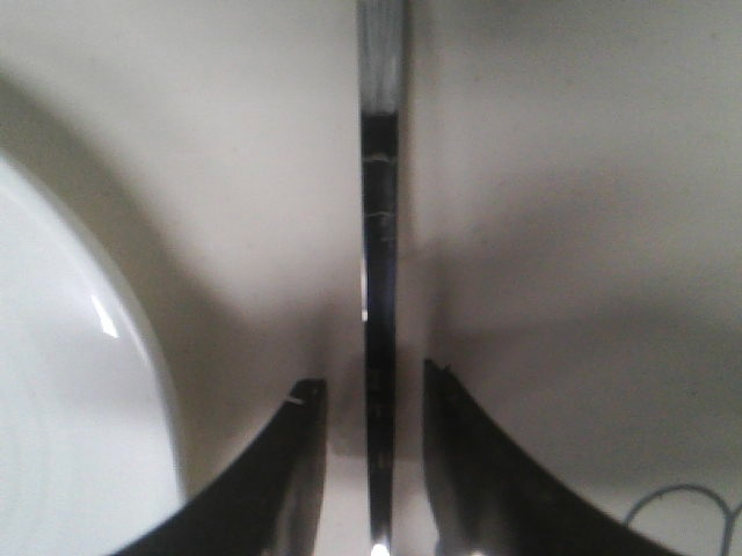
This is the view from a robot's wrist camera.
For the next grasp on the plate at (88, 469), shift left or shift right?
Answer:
left
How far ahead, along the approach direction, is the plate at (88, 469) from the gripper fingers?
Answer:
1.0 cm
